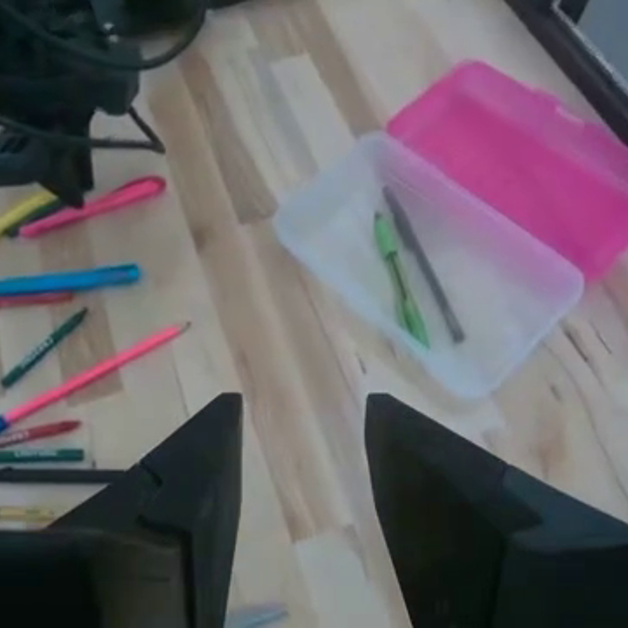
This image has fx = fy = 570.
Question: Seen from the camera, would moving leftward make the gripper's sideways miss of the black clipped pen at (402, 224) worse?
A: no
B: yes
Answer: B

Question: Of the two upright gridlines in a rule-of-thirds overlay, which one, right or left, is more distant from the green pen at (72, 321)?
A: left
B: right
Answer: B

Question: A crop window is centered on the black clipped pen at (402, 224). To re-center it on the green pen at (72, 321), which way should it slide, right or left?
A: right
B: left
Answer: B

